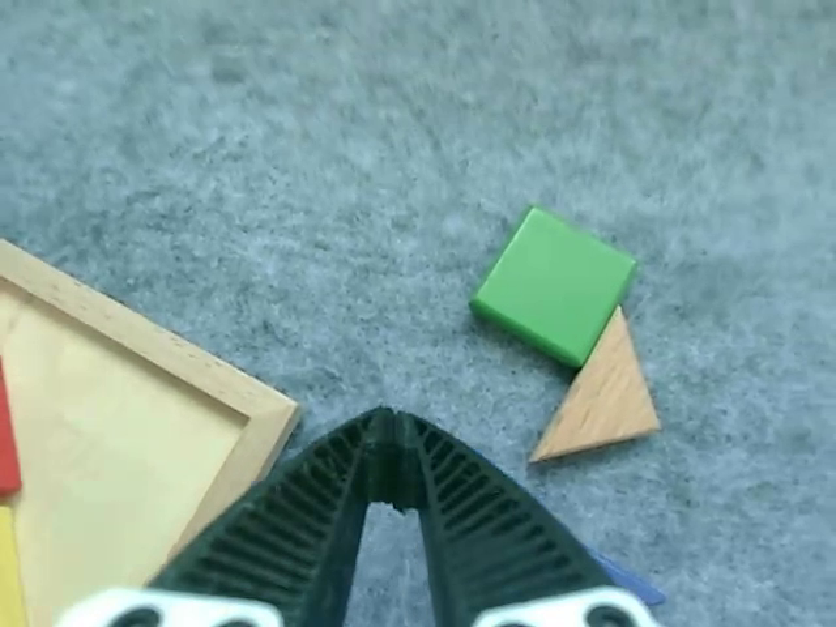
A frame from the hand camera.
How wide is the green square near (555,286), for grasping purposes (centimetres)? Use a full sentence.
The width across the green square near (555,286) works out to 3.4 cm.
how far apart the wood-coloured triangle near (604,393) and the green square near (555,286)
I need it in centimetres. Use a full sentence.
The estimated distance from the green square near (555,286) to the wood-coloured triangle near (604,393) is 3.2 cm.
